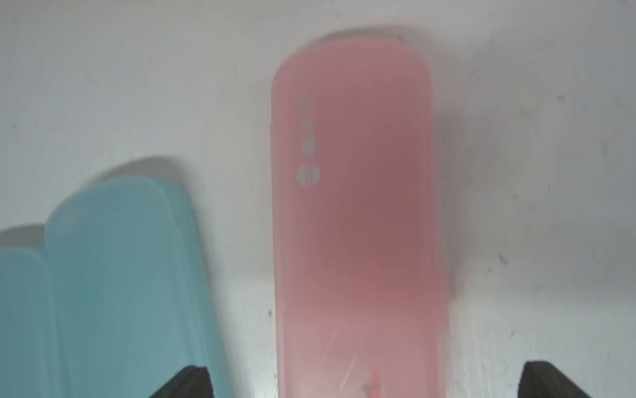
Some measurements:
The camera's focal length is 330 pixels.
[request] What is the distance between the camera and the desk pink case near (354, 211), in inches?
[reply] 6.0 in
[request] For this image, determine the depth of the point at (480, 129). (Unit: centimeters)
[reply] 14.6 cm
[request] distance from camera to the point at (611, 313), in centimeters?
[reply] 13.6 cm
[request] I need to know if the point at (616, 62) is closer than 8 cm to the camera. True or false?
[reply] false
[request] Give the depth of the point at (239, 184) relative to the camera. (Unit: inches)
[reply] 6.8 in
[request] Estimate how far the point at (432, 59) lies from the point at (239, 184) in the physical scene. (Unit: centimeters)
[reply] 11.1 cm
